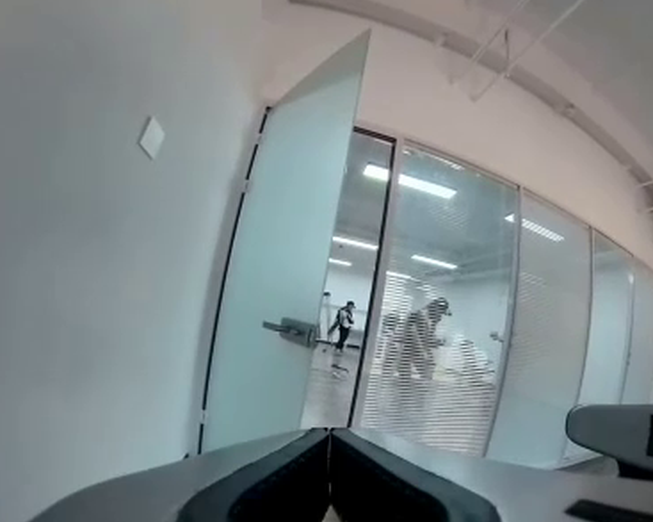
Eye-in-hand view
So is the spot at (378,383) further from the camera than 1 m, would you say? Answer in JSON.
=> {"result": true}
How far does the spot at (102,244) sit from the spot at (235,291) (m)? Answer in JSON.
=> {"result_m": 0.85}
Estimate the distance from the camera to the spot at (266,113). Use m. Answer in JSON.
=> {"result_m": 1.67}
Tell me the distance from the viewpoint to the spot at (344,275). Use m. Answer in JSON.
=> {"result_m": 1.61}
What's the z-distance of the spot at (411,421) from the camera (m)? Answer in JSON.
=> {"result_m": 1.53}
